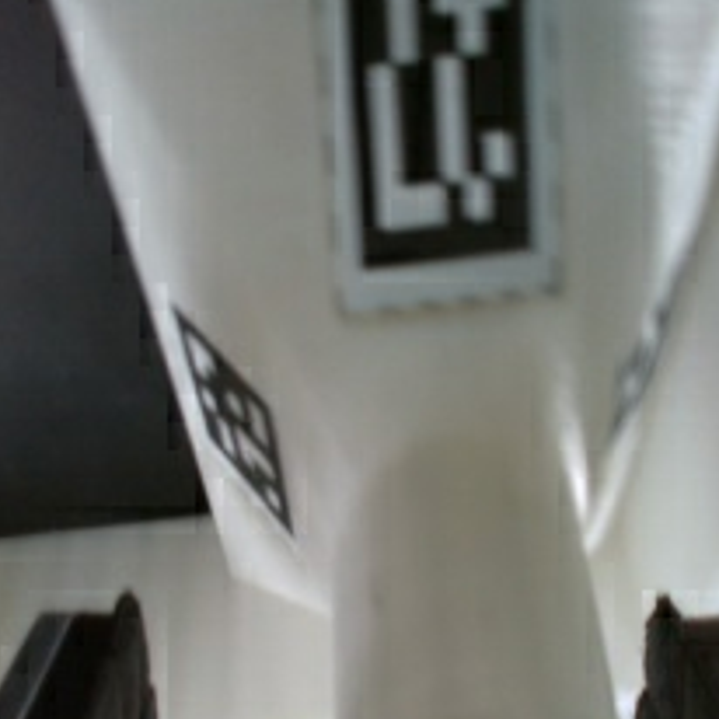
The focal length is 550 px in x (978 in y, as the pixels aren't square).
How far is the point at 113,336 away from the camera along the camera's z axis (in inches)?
4.16

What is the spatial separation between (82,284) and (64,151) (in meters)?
0.017

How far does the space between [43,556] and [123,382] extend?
42 mm

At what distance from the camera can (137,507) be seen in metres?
0.128

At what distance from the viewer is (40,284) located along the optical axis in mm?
99

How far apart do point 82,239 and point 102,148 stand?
0.014 meters

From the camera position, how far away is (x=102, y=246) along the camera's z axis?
0.314ft

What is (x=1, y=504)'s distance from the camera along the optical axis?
0.419 ft

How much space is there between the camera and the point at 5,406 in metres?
0.113

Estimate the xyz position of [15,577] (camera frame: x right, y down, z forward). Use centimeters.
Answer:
(-8.1, 2.9, 13.2)

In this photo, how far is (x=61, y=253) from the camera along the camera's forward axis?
9.6cm

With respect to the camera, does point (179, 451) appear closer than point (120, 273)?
No

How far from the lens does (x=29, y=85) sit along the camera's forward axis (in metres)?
0.082

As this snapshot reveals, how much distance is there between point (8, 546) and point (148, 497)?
0.038m

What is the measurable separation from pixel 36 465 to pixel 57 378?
0.065 ft

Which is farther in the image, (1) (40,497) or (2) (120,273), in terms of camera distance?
(1) (40,497)

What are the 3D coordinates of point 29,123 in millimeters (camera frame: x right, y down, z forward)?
(-50, -20, 85)

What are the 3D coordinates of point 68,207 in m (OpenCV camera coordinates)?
(-0.048, -0.014, 0.092)

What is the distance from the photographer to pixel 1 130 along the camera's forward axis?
0.085 meters

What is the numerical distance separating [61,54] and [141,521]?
6.6 centimetres
